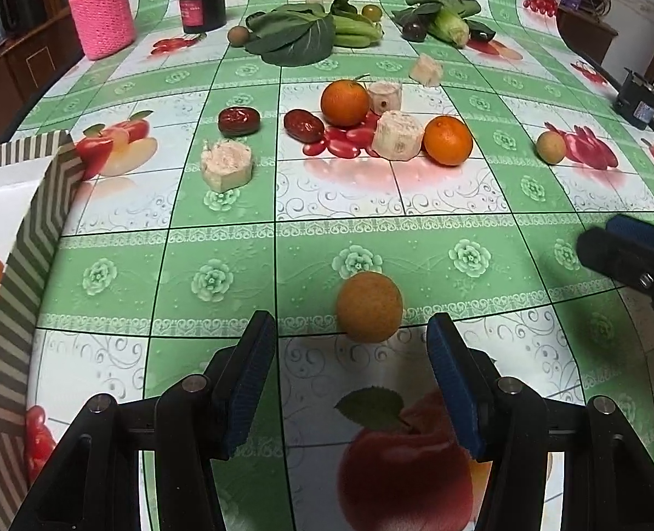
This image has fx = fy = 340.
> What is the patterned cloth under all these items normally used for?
It is normally used to cover and protect a table while making it look decorative.
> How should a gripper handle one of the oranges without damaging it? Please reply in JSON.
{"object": "orange", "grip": "close the fingers gently around opposite sides", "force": "light, just enough to stop it slipping", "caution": "it can roll, so centre it between the fingers before closing"}
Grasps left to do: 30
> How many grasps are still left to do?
30 grasps
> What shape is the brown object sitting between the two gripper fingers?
It is round, almost like a ball.
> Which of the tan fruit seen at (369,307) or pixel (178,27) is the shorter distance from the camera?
The tan fruit seen at (369,307) is closest.
